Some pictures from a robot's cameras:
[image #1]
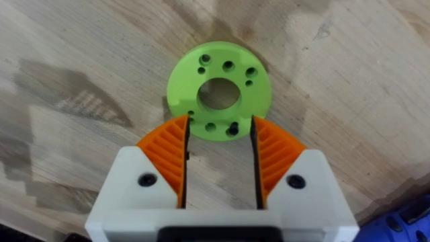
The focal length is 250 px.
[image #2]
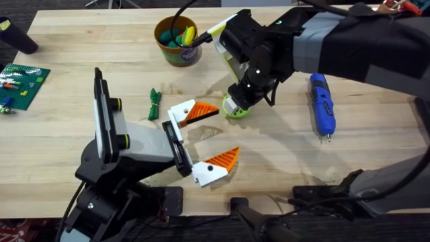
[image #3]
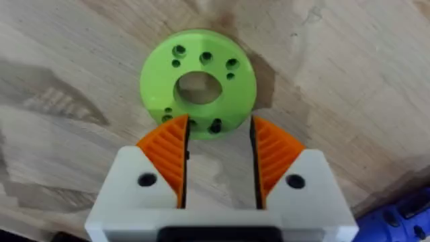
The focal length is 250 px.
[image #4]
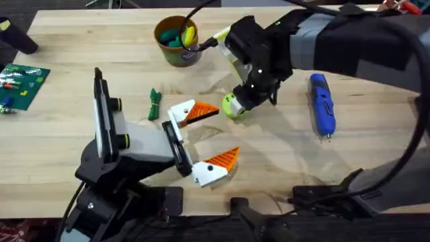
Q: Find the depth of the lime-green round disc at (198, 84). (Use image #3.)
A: 20.9 cm or so.
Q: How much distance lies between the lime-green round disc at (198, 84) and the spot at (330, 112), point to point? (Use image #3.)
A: I'd say 12.5 cm.
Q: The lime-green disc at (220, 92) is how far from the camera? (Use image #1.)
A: Somewhere near 23.1 cm.
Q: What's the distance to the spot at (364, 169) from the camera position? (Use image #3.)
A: 26.7 cm or so.
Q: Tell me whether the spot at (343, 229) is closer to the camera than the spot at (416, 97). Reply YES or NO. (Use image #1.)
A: YES
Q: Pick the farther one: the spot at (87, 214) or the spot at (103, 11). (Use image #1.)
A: It would be the spot at (87, 214).
